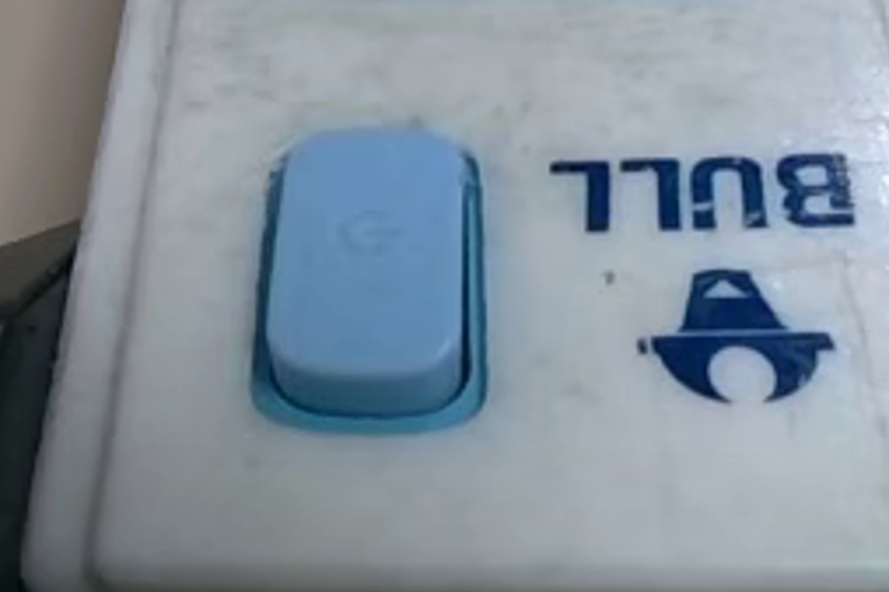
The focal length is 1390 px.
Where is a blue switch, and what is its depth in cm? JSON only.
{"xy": [369, 281], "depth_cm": 7.5}
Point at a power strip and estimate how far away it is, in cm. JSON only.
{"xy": [558, 404], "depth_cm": 7.4}
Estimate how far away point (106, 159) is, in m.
0.09
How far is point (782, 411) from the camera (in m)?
0.07
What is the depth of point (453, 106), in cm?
8.7
